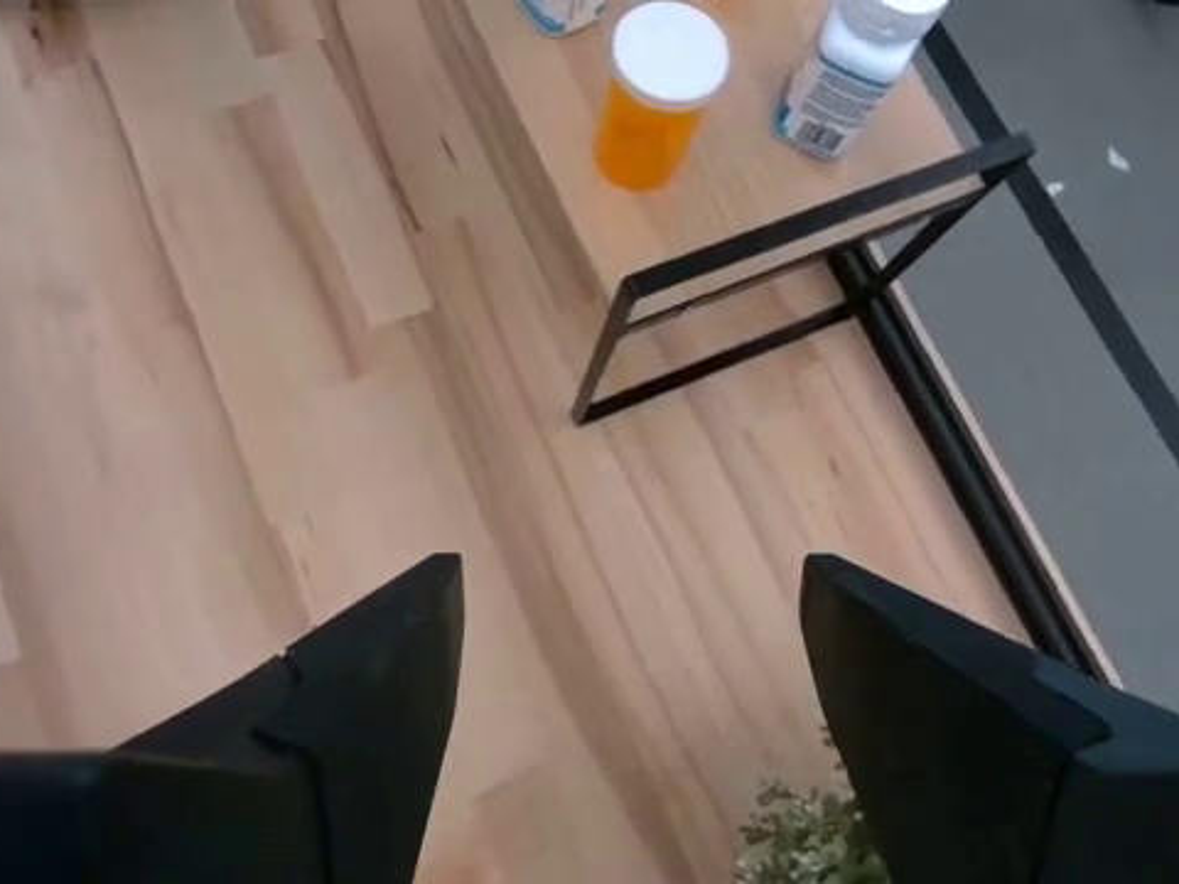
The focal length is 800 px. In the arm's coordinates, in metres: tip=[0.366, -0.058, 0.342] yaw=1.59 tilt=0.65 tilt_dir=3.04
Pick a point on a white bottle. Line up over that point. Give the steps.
White bottle: at (870, 38)
Spot straight below the gripper: (527, 659)
Error right in the picture ~ 0.120 m
Error up in the picture ~ 0.227 m
Picture right, in the arm's axes = (cos(yaw), sin(yaw)) = (cos(1.59), sin(1.59)) = (-0.019, 1.000)
Picture up, in the arm's axes = (-sin(yaw), cos(yaw)) = (-1.000, -0.019)
Move = error right * picture right + error up * picture up = 0.120 * (-0.019, 1.000) + 0.227 * (-1.000, -0.019) = (-0.229, 0.116) m
New position = tip + move = (0.366, -0.058) + (-0.229, 0.116) = (0.137, 0.058) m
Distance to move = sqrt((-0.229)**2 + 0.116**2) = 0.257 m
Lined up already (within 0.02 m)? 0.257 >= 0.02, so no
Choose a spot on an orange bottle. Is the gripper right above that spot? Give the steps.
Orange bottle: at (666, 45)
Spot straight below the gripper: (527, 659)
Error right in the picture ~ 0.040 m
Error up in the picture ~ 0.216 m
Picture right, in the arm's axes = (cos(yaw), sin(yaw)) = (cos(1.59), sin(1.59)) = (-0.019, 1.000)
Picture up, in the arm's axes = (-sin(yaw), cos(yaw)) = (-1.000, -0.019)
Move = error right * picture right + error up * picture up = 0.040 * (-0.019, 1.000) + 0.216 * (-1.000, -0.019) = (-0.217, 0.036) m
New position = tip + move = (0.366, -0.058) + (-0.217, 0.036) = (0.149, -0.022) m
Distance to move = sqrt((-0.217)**2 + 0.036**2) = 0.220 m
Lined up (within 0.02 m)? 0.220 >= 0.02, so no
